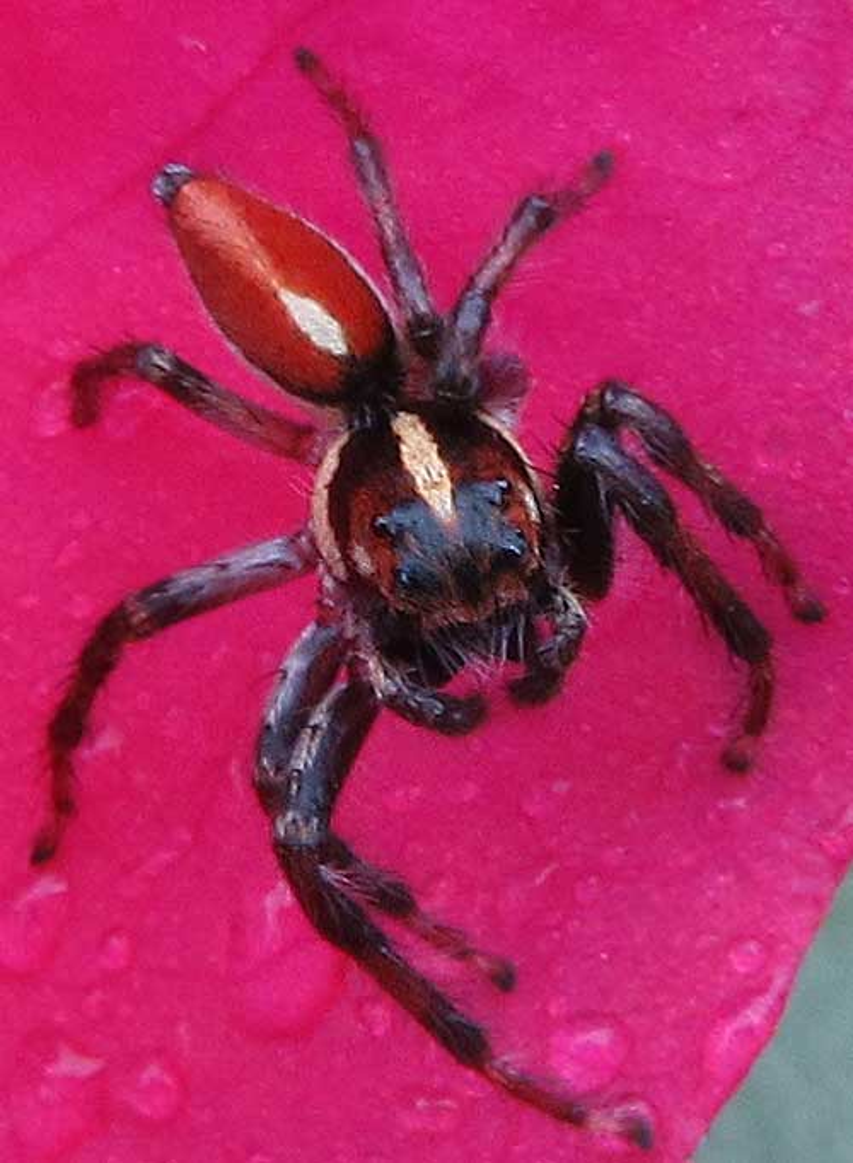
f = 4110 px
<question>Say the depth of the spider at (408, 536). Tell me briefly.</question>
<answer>Approximately 6.6 cm.</answer>
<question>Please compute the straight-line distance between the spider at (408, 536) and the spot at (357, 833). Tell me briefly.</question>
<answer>Best guess: 0.5 cm.</answer>
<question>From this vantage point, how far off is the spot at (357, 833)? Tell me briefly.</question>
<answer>6.6 cm.</answer>
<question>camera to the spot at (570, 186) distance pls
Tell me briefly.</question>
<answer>Maybe 6.8 cm.</answer>
